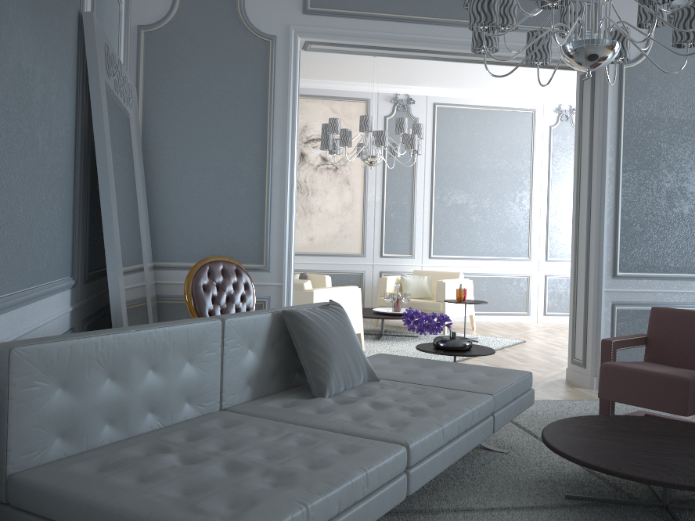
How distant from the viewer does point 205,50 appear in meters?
4.12

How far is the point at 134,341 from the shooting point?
2001 millimetres

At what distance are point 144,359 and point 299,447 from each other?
20.8 inches

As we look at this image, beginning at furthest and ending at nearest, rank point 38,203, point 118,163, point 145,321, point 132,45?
point 132,45 > point 145,321 > point 118,163 > point 38,203

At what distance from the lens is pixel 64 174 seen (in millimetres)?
2435

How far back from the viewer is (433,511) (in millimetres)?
2462

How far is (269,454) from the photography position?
190 centimetres

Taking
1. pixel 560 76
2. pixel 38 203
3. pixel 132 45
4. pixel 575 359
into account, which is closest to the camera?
pixel 38 203

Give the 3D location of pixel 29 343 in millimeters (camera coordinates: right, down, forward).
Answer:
(-787, 206, 1708)

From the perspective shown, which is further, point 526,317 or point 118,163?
point 526,317

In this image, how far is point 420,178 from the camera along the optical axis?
8.16 meters

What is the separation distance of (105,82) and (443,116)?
230 inches

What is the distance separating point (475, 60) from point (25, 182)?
3450 mm

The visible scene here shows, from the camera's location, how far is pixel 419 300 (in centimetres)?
720

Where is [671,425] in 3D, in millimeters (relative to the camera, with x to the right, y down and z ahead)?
(1304, 666, 2842)

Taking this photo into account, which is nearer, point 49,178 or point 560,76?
point 49,178

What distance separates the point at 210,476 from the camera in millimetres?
1690

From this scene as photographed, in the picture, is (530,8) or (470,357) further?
(470,357)

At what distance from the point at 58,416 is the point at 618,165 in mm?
3962

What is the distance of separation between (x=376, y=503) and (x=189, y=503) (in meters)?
0.54

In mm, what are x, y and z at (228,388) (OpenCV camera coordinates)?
(-408, 439, 2389)

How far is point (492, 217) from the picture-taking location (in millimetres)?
8344

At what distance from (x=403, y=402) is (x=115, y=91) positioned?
1875 mm
